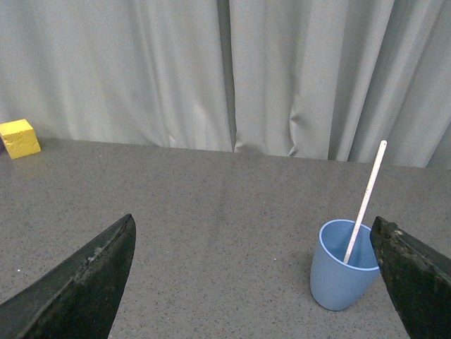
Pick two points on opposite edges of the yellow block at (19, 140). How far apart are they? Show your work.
True size ~ 8.0 cm
Endpoints: (13, 121), (24, 155)
Size in the image = sqrt((24 - 13)**2 + (155 - 121)**2) = 36 px
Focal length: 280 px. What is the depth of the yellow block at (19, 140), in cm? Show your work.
Depth = focal length * true size / size in the image = 280 * 8.0 / 36 = 62.2 cm
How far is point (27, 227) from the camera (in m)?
0.461
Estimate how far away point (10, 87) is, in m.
0.622
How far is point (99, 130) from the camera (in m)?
0.691
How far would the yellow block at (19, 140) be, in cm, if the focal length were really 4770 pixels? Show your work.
Depth = focal length * true size / size in the image = 4770 * 8.0 / 36 = 1060.0 cm
